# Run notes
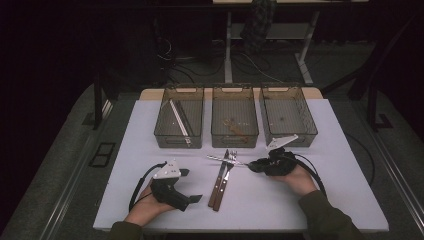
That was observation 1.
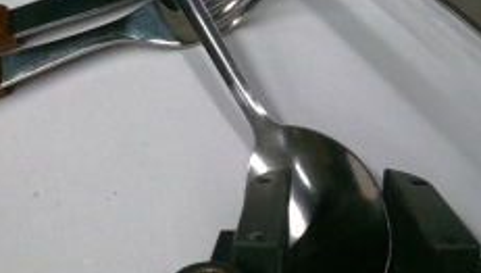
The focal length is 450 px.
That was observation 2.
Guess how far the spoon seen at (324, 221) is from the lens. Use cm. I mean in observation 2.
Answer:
approx. 8.0 cm
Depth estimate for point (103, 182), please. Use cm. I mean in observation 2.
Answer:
approx. 12.9 cm
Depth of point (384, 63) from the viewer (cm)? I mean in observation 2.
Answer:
approx. 13.0 cm
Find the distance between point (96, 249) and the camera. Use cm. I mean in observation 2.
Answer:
approx. 12.0 cm
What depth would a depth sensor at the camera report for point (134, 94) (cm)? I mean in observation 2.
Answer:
approx. 14.2 cm
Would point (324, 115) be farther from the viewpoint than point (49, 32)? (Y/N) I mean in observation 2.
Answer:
N
